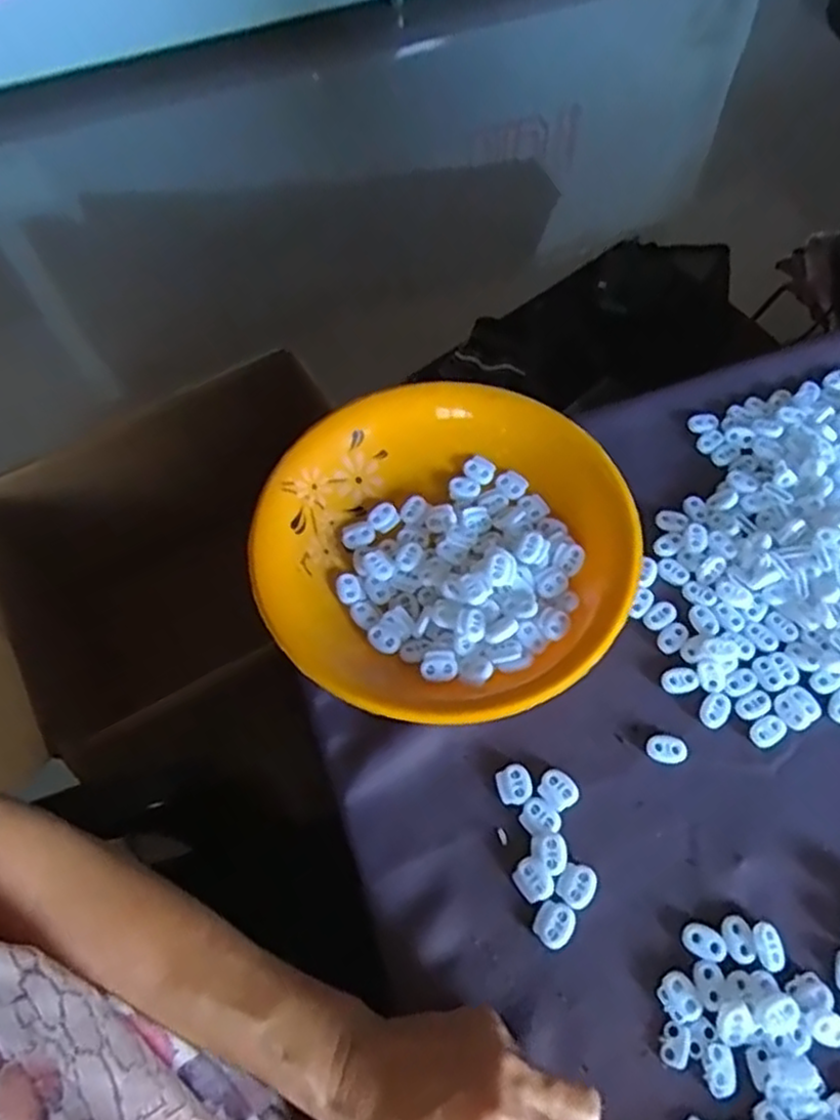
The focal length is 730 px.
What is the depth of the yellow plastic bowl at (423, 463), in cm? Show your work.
Endpoints: (248, 553), (643, 553)
True size ≈ 25.8 cm
Size in pixels = 643 − 248 = 395 px
Distance from the camera = focal length × true size / size in pixels = 730 × 25.8 / 395 = 47.7 cm
